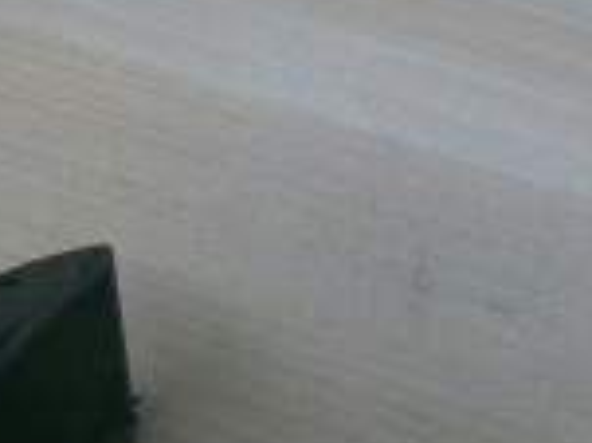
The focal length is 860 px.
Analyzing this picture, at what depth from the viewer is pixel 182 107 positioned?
4.86 inches

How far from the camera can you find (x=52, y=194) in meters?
0.120

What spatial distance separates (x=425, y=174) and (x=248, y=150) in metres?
0.024

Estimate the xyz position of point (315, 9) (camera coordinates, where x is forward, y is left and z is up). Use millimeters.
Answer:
(128, -3, 31)

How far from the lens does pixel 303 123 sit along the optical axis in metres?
0.119

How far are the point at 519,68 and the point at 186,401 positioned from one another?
63mm

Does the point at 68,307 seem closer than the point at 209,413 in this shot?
Yes

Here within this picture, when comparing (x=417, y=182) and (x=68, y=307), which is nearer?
(x=68, y=307)

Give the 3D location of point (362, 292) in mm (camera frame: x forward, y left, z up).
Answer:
(106, -9, -9)

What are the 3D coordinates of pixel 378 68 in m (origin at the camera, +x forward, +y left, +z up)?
(0.121, -0.012, 0.022)

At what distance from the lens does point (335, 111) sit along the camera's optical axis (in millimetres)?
119

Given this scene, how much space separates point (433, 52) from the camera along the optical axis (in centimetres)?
12.1

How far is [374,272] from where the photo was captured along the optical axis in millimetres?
107

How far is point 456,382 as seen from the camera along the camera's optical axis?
99mm

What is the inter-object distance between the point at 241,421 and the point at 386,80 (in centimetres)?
5.1

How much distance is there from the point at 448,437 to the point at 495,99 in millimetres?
47

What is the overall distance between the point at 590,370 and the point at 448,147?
3.5cm

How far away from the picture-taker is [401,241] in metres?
0.108

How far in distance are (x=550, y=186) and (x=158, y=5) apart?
0.065 meters

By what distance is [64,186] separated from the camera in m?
0.121
